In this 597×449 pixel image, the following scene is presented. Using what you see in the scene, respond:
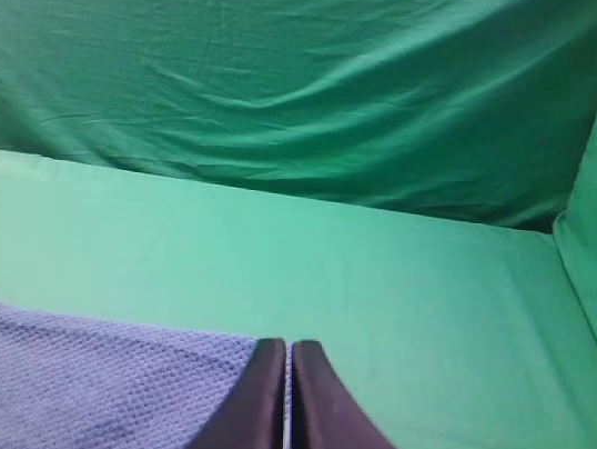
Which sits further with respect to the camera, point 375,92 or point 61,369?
point 375,92

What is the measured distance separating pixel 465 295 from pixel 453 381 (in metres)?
0.13

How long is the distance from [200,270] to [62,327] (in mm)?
180

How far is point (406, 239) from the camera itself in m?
0.76

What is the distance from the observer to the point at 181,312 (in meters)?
0.64

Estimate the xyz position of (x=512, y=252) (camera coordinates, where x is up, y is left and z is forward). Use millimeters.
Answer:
(-38, -283, 739)

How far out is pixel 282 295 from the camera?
2.187 feet

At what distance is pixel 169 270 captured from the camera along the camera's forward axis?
2.291 feet

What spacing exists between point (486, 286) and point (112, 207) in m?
0.53

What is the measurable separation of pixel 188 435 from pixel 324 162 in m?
0.47

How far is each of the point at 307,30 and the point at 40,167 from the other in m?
0.49

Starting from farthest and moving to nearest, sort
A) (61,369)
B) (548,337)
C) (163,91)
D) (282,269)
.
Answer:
(163,91), (282,269), (548,337), (61,369)

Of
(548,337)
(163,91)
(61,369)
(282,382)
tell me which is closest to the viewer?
(282,382)

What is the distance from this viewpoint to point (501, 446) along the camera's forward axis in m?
0.52

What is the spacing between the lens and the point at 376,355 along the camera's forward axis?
598 mm

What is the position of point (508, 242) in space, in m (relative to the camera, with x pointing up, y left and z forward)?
(-0.025, -0.285, 0.756)

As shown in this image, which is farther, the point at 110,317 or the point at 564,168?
the point at 564,168

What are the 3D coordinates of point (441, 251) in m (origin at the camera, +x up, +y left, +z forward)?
(-0.036, -0.190, 0.739)

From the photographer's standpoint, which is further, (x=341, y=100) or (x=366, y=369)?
(x=341, y=100)

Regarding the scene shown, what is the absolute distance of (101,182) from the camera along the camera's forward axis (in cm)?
85.4

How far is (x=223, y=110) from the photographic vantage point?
823mm

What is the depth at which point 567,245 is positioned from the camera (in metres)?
0.73

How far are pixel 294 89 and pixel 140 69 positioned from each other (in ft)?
0.78
